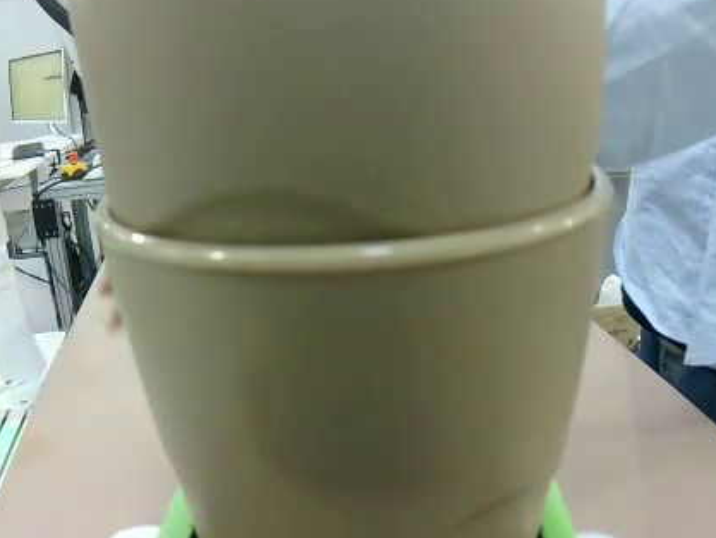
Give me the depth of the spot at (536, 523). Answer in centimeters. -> ~9.5 cm.
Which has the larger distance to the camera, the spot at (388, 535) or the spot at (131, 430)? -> The spot at (131, 430).
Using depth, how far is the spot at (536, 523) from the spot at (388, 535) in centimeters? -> ~3.1 cm.
